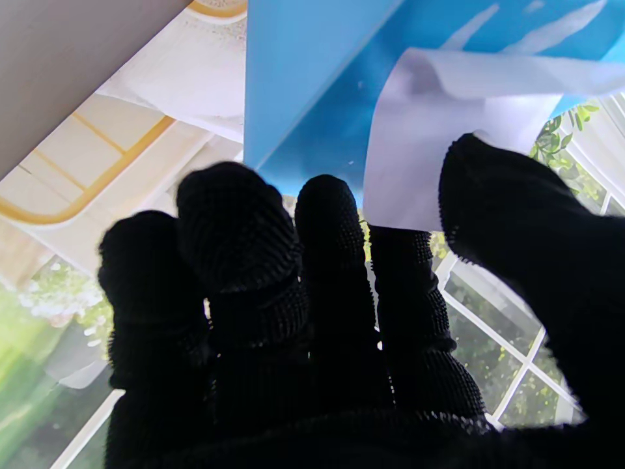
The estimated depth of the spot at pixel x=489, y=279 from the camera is 0.465 metres.
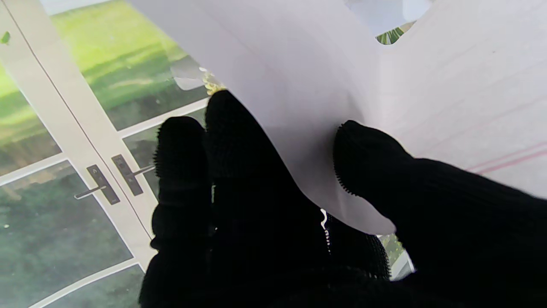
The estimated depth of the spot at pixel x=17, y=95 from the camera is 0.325 metres.
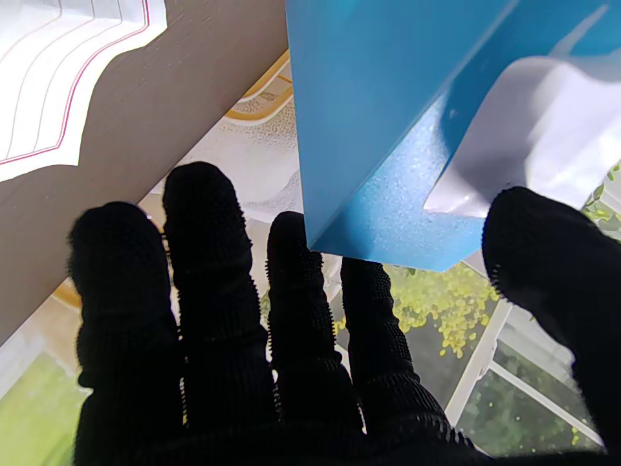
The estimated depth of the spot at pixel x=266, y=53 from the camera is 0.464 metres.
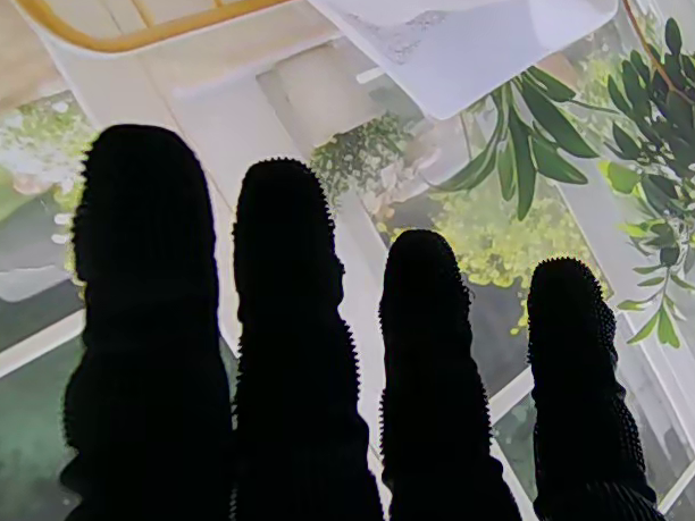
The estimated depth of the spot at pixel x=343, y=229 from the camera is 0.478 metres.
